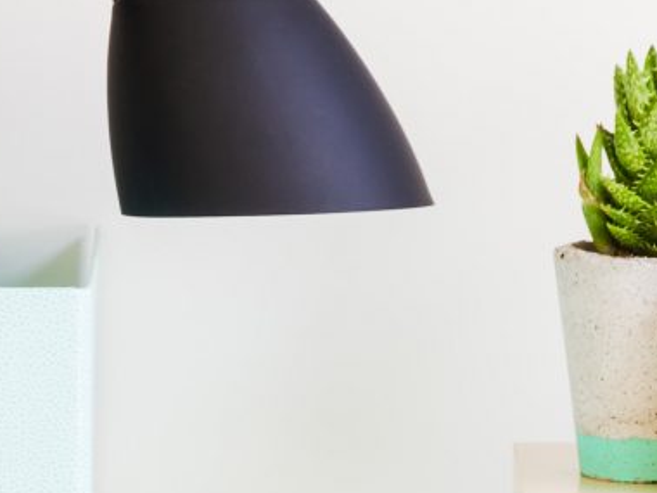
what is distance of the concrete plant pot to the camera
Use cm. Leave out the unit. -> 119.7
